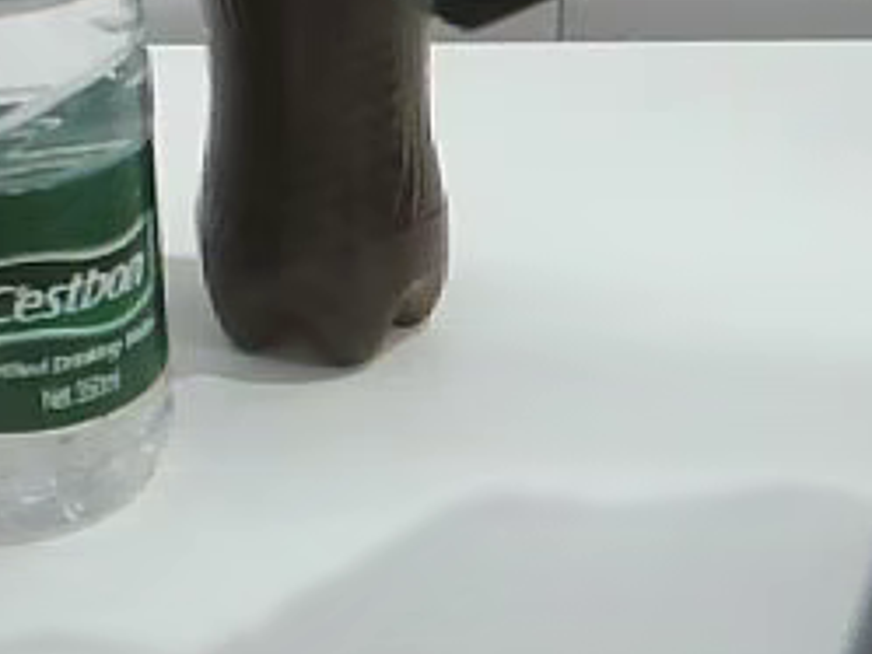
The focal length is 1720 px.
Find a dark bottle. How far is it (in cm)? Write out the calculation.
Position in the image: (323, 183)
Endpoints: (213, 132), (430, 121)
Size in pixels = sqrt((430 - 213)^2 + (132 - 121)^2) = 217 px
True size ≈ 5.0 cm
Depth = focal length * true size / size in pixels = 1720 * 5.0 / 217 = 39.6 cm
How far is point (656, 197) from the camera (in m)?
0.489
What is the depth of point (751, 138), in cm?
52.4
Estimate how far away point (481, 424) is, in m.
0.390
